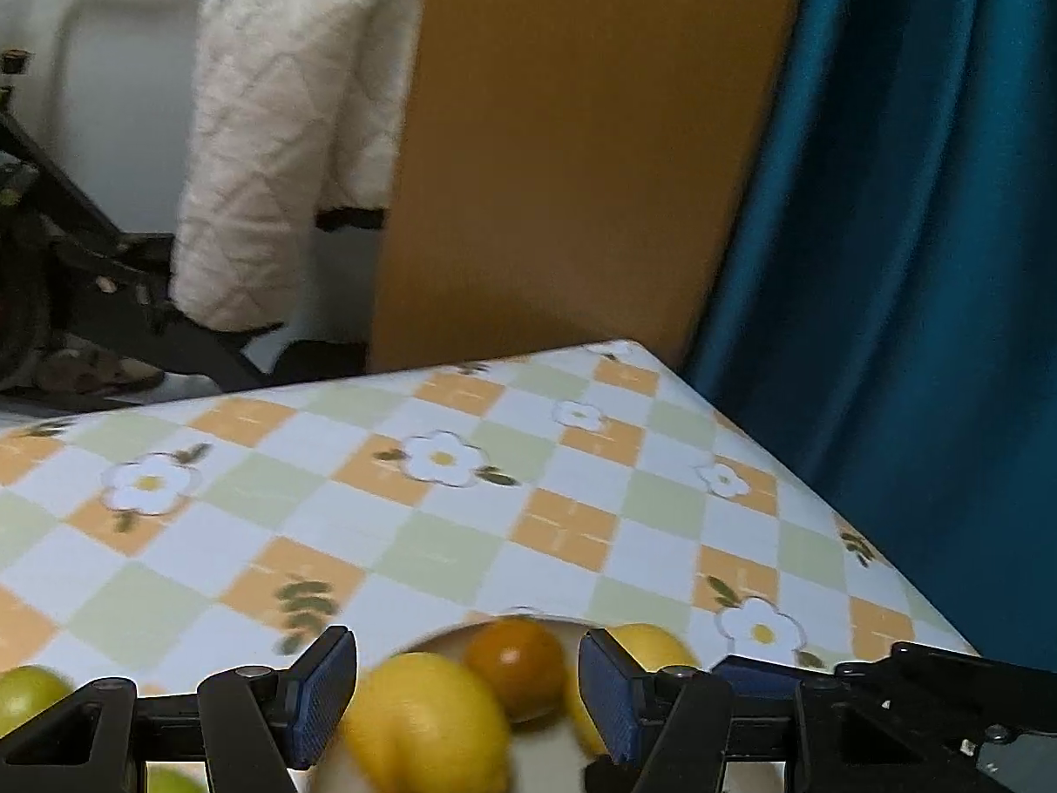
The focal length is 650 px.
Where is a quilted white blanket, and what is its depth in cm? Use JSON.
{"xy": [307, 34], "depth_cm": 53.4}
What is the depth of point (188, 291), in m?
0.70
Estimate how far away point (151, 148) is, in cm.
102.2
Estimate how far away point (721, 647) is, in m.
0.32
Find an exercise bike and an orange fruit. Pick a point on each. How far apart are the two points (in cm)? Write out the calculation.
Exercise bike: at (2, 259), depth: about 85.0 cm
Orange fruit: at (515, 655), depth: about 24.9 cm
Difference in the image plane: about 92.4 cm
Depth difference = 85.0 - 24.9 = 60.1 cm
Distance = sqrt(difference in the image plane^2 + depth difference^2) = sqrt(92.4^2 + 60.1^2) = 110.2 cm
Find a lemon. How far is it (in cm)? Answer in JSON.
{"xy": [423, 727], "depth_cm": 20.8}
